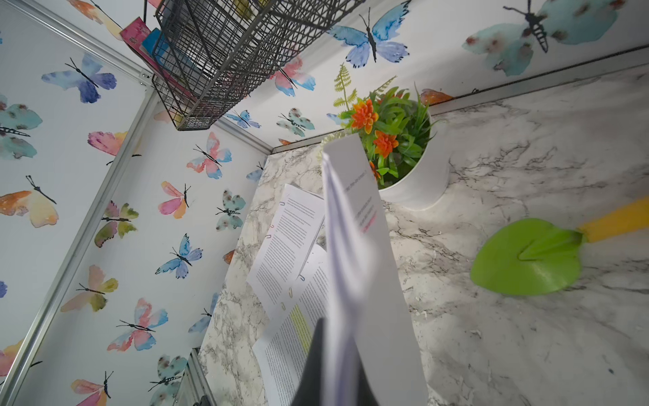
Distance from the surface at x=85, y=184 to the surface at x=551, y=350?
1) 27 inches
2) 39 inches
2
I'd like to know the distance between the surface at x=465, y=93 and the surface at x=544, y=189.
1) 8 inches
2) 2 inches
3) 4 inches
1
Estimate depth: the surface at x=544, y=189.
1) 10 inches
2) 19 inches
1
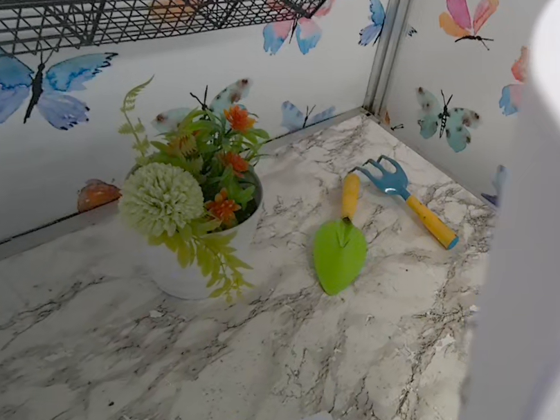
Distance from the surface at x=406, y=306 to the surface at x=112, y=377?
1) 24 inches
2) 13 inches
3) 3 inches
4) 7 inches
2
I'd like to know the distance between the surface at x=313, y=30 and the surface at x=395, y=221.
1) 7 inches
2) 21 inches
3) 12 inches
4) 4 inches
3
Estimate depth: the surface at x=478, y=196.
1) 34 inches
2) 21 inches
1
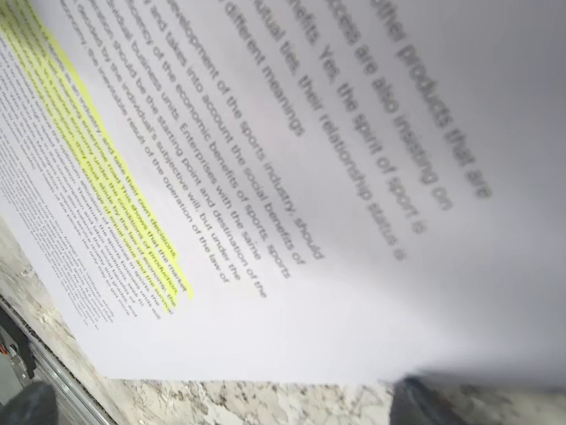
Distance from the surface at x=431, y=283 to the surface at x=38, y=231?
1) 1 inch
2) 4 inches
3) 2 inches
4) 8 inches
4
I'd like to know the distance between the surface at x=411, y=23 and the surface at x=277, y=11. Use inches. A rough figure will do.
1 inch.
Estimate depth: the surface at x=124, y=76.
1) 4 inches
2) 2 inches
1
